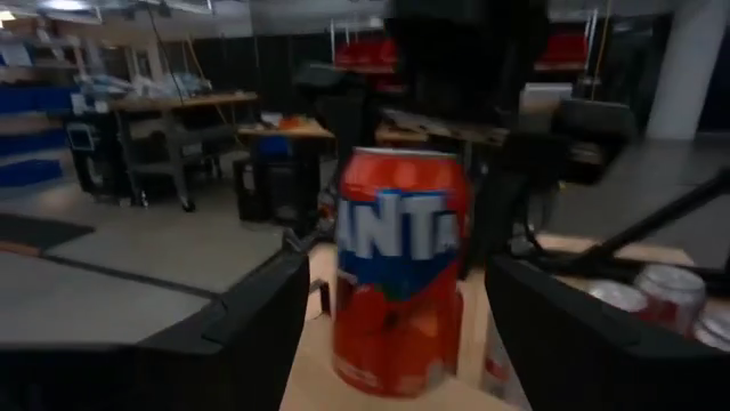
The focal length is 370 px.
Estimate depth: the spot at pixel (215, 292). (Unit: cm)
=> 213.5
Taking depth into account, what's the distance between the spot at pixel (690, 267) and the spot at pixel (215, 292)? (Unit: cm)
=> 211.5
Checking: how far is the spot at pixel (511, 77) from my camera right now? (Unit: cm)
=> 20.2
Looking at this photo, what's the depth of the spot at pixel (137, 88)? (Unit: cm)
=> 321.9
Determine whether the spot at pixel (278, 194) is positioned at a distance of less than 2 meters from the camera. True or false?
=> False
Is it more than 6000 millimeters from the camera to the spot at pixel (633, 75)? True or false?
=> False
